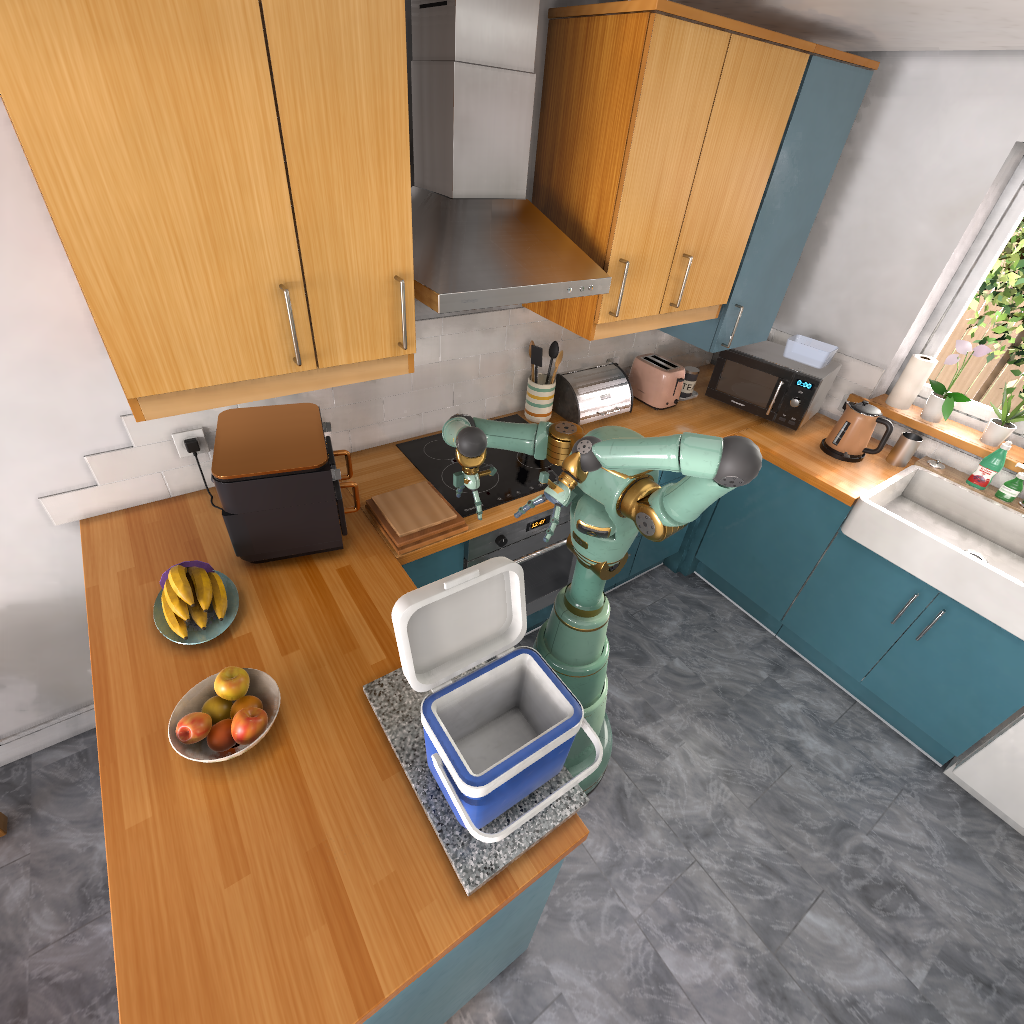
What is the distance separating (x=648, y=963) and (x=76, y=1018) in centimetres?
159.1

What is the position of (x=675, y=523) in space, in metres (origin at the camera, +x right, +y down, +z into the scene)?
(0.333, 0.023, 1.034)

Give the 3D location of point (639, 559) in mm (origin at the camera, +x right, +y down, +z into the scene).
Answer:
(651, 243, 2595)

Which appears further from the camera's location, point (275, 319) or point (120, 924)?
point (275, 319)

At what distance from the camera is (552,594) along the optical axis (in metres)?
2.224

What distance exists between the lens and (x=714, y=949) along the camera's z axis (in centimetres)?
158.7

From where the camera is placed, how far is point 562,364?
2.322 meters

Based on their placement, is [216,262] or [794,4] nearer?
[216,262]

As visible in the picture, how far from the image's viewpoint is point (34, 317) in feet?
4.045

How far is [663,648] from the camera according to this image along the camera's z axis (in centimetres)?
248.6

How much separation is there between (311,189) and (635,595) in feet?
7.560

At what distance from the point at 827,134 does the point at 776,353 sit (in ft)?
2.838

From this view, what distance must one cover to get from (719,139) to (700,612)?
2.054 meters

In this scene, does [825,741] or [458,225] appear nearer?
[458,225]

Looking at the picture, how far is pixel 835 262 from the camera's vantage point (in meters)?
2.340

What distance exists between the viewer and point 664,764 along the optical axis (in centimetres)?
203.4

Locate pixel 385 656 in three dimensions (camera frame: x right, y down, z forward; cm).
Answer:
(-31.1, 35.5, 124.8)

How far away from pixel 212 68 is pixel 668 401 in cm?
202.5

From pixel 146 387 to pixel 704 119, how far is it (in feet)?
5.506

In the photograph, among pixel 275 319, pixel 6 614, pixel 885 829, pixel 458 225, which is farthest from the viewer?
pixel 885 829

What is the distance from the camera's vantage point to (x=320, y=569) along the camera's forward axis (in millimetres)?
1456

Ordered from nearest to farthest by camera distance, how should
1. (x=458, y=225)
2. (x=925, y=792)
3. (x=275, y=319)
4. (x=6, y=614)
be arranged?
(x=275, y=319)
(x=458, y=225)
(x=6, y=614)
(x=925, y=792)

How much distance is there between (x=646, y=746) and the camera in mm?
2087
